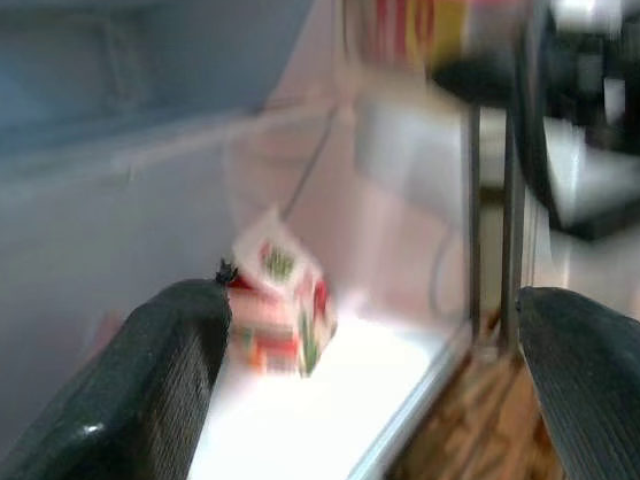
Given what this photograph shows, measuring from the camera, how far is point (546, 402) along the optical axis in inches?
3.35

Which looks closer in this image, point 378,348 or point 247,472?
point 247,472

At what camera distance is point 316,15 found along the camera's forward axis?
374 millimetres

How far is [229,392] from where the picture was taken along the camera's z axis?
33.2cm

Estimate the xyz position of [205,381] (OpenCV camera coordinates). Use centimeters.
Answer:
(-2.1, 2.6, 8.6)

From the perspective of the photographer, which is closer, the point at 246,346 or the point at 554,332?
the point at 554,332

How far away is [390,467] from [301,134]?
0.862 ft

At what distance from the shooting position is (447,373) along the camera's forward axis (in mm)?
349

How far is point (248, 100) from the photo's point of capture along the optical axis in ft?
1.48

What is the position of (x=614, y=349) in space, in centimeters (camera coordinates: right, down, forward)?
(4.4, 1.6, 6.6)

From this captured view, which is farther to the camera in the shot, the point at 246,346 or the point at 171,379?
the point at 246,346

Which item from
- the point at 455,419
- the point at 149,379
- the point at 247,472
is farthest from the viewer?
the point at 455,419

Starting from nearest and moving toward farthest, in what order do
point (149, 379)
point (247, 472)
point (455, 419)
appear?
point (149, 379) < point (247, 472) < point (455, 419)

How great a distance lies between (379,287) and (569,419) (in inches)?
13.94

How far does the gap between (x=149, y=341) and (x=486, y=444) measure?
0.32 m

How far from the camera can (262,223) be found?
35.6 centimetres

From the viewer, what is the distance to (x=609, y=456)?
65 millimetres

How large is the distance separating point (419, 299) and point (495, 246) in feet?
0.28

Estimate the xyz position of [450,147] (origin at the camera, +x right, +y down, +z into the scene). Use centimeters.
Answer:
(10.0, -7.0, 35.1)

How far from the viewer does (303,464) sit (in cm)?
27.4

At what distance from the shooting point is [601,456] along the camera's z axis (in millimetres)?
66

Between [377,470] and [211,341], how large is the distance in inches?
8.80
